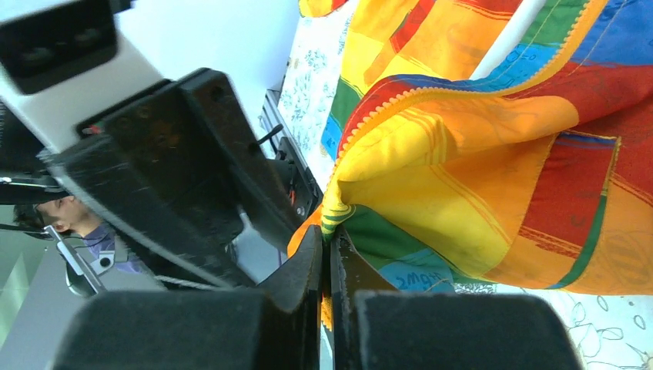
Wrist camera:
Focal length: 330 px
camera range to the surface at [324, 151]	47 cm.
nearer to lens (the surface at [465, 299] / the surface at [23, 126])	The surface at [465, 299].
viewer distance to the surface at [629, 180]	14 cm.
the surface at [150, 151] depth (from camera)	15 cm.
